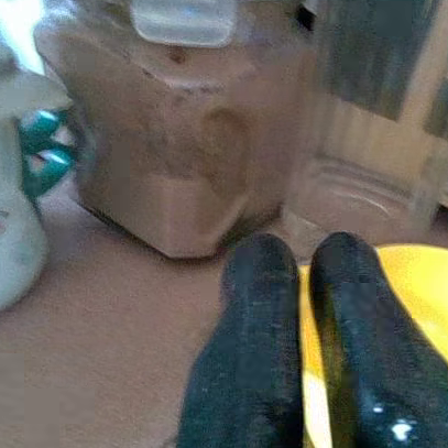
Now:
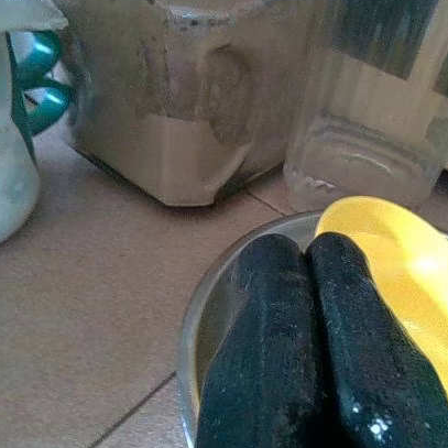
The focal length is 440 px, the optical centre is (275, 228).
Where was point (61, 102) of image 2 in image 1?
[65, 163]
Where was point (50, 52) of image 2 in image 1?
[54, 118]
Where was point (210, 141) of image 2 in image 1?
[209, 196]
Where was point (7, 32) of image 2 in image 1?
[14, 113]
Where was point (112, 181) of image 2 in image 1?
[117, 233]
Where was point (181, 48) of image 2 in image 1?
[177, 115]
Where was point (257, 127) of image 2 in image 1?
[254, 177]
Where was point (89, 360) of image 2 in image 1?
[99, 419]
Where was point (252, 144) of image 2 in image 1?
[250, 194]
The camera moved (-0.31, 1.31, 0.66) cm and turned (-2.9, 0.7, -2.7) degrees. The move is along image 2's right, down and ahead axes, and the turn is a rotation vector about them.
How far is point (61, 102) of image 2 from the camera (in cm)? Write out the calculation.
Same point in image 1: (65, 163)
Lens distortion: small
With the camera's turn undone = (65, 163) rotated by (2.9, -0.7, 2.7) degrees = (60, 129)
Parallax in y = 129 − 102 = 27 px
Pixels from centre = 129 − 228 = -99 px
Depth = (focal length × move down − pixels from centre × move ahead) ÷ parallax = (440 × 1.31 − (-99) × 0.66) ÷ 27 = (576.4 − (-65.34)) ÷ 27 = 641.74 ÷ 27 = 23.8 cm
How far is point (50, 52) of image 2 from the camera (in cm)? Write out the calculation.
Same point in image 1: (54, 118)
Lens distortion: small
With the camera's turn undone = (54, 118) rotated by (2.9, -0.7, 2.7) degrees = (50, 83)
Parallax in y = 83 − 52 = 31 px
Pixels from centre = 83 − 228 = -145 px
Depth = (focal length × move down − pixels from centre × move ahead) ÷ parallax = (440 × 1.31 − (-145) × 0.66) ÷ 31 = (576.4 − (-95.7)) ÷ 31 = 672.1 ÷ 31 = 21.7 cm
